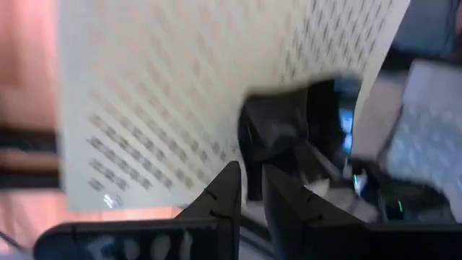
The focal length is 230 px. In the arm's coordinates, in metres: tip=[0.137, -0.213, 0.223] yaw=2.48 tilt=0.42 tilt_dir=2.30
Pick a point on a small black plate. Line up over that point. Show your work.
Small black plate: pixel (278, 137)
Going straight down, the gripper lands at: (210, 125)
Gap right in the image ≈ 0.035 m
Gap up in the image ≈ -0.002 m
Image right, in the arm's axes = (cos(yaw), sin(yaw)) = (cos(2.48), sin(2.48)) = (-0.789, 0.614)
Image up, in the arm's axes = (-sin(yaw), cos(yaw)) = (-0.614, -0.789)
Move = gap right × image right + gap up × image up = 0.035 × (-0.789, 0.614) + (-0.002) × (-0.614, -0.789) = (-0.026, 0.023) m
Goal = tip + move = (0.137, -0.213) + (-0.026, 0.023) = (0.111, -0.190) m
Distance to move = √((-0.026)² + 0.023²) = 0.035 m
Already lined up (within 0.02 m)? 0.035 ≥ 0.02, so no
